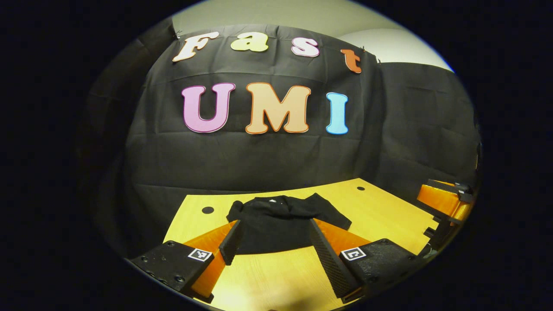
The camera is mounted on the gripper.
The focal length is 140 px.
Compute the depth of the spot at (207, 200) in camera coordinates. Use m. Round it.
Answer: I'd say 0.53 m.
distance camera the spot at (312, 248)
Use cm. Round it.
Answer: It's roughly 30 cm from the lens.
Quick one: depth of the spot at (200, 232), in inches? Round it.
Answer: Close to 13 in.
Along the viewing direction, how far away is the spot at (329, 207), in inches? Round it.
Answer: Estimated at 20 in.
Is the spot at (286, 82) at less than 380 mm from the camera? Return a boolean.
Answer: False
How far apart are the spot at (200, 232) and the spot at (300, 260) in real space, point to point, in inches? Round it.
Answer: Approximately 12 in.
